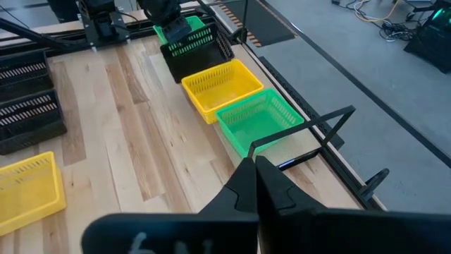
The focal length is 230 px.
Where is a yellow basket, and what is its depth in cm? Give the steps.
Position in the image: (32, 191)
Edges: (15, 163), (36, 220)
Size in pixels = sqrt((36 - 15)^2 + (220 - 163)^2) = 61 px
Real size ≈ 11.7 cm
Distance from the camera = focal length * real size / size in pixels = 230 * 11.7 / 61 = 44.1 cm
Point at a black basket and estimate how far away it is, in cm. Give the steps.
Position in the image: (32, 119)
Edges: (20, 98), (34, 144)
Size in pixels = sqrt((34 - 20)^2 + (144 - 98)^2) = 48 px
Real size ≈ 10.6 cm
Distance from the camera = focal length * real size / size in pixels = 230 * 10.6 / 48 = 50.8 cm
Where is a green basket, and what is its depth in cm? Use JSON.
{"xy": [261, 116], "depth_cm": 55.0}
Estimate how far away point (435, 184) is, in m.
1.454
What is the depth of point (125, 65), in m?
0.692
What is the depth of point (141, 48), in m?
0.746
